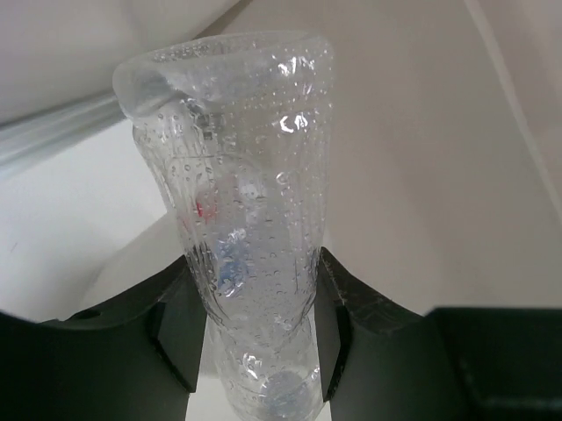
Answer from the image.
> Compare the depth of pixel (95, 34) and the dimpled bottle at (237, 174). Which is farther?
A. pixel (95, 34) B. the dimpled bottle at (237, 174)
A. pixel (95, 34)
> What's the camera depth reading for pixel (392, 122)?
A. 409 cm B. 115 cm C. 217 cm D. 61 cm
D. 61 cm
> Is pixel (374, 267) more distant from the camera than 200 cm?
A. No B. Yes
A. No
